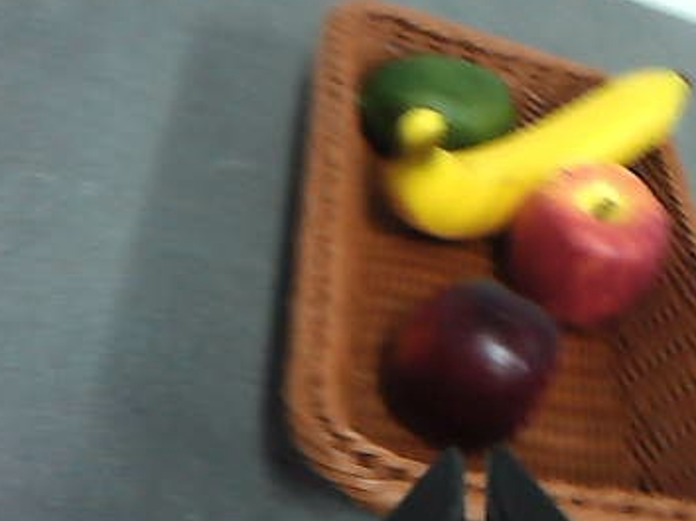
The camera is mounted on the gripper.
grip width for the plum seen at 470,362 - 6.1 cm
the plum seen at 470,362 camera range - 31.8 cm
